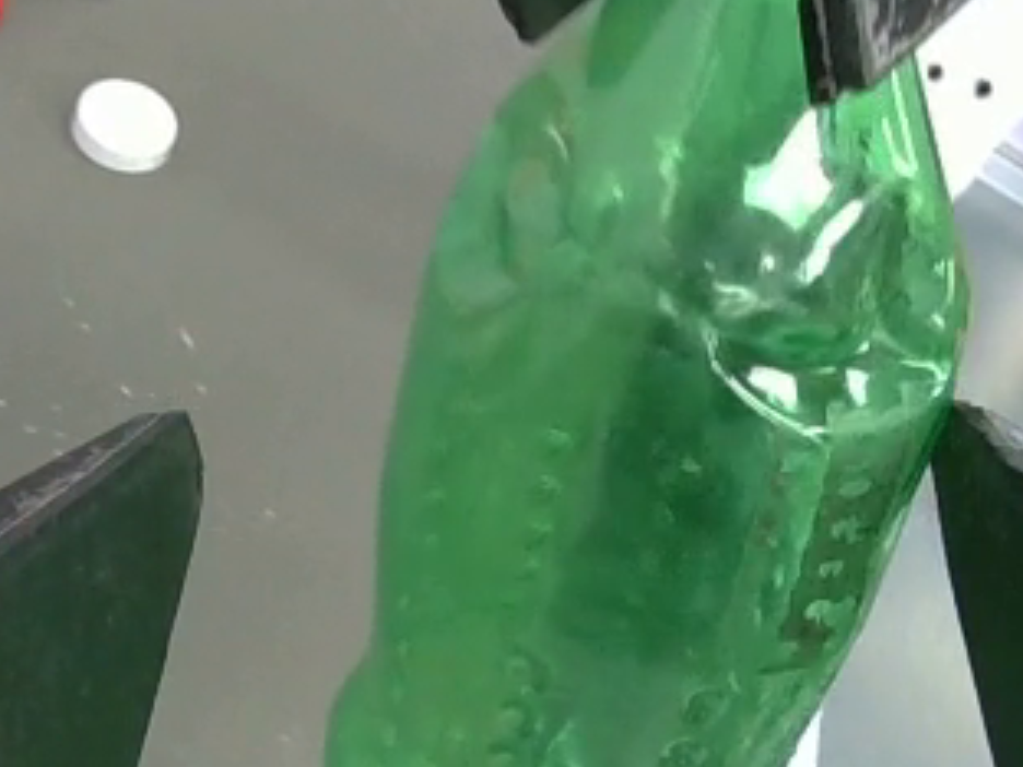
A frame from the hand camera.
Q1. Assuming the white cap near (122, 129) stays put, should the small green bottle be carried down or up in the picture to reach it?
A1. up

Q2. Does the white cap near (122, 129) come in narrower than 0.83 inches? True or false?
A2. False.

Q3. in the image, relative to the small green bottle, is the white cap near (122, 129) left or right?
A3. left

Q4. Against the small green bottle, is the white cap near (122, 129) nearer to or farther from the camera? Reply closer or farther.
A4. farther

